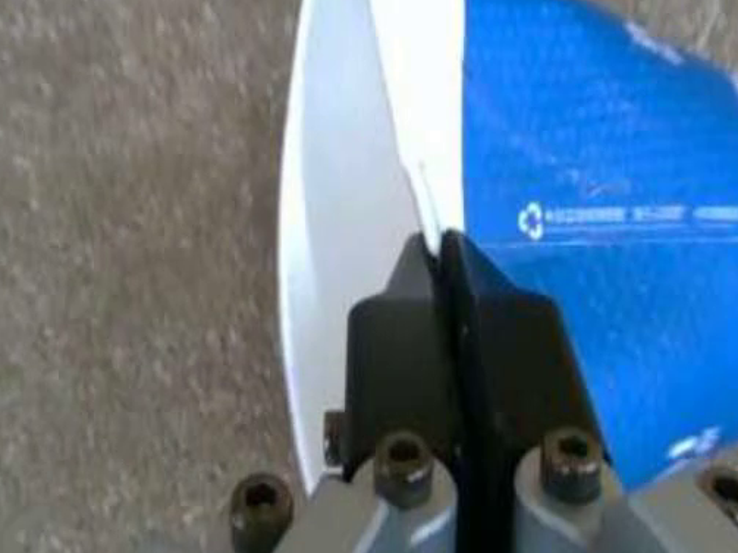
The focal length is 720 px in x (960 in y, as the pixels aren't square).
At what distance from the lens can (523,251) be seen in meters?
0.14

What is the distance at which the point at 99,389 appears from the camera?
0.630 ft

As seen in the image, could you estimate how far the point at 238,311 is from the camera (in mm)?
195

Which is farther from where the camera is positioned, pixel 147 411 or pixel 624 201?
pixel 147 411

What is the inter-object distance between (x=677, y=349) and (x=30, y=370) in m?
0.16

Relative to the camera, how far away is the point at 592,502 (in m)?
0.09

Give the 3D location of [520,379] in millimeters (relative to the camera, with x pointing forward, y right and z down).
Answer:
(110, 23, 12)

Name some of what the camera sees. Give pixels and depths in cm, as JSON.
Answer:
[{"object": "blue cup", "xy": [612, 255], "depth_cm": 14.0}]

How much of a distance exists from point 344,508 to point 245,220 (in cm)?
12.2

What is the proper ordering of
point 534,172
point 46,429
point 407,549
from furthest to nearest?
1. point 46,429
2. point 534,172
3. point 407,549

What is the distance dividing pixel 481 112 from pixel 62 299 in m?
0.12

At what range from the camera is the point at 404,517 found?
0.09 metres

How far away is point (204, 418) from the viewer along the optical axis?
0.19 metres

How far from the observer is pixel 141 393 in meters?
0.19

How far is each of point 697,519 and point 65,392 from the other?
0.538ft

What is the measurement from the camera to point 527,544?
0.309ft

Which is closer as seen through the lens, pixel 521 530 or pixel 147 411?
pixel 521 530

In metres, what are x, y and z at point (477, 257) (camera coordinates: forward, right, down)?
(0.134, 0.020, -0.003)
